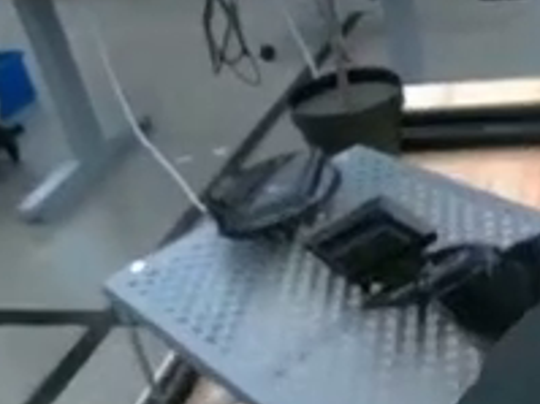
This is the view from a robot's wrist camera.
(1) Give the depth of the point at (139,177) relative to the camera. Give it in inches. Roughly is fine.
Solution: 124 inches
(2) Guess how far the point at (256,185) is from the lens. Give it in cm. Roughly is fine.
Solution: 60 centimetres
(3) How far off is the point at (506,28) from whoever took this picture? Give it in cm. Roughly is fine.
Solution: 342 centimetres
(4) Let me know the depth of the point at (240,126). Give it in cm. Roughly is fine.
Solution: 333 centimetres
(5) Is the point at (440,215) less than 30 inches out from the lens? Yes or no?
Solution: yes
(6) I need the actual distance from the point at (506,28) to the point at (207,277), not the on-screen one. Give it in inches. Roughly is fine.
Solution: 122 inches
